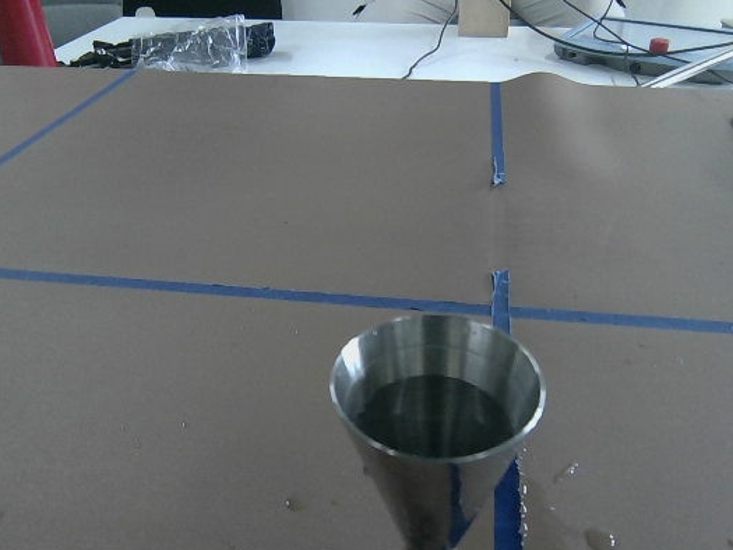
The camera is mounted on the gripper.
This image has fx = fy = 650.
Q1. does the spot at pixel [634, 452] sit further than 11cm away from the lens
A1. Yes.

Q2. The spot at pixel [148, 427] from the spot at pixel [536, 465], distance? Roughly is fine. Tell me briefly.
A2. About 17cm, straight-line.

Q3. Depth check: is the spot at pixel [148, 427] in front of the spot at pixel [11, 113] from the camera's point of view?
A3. Yes.

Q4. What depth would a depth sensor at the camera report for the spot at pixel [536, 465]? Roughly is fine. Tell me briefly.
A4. 27cm.

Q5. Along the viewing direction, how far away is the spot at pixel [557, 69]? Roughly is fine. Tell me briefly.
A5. It's about 107cm away.

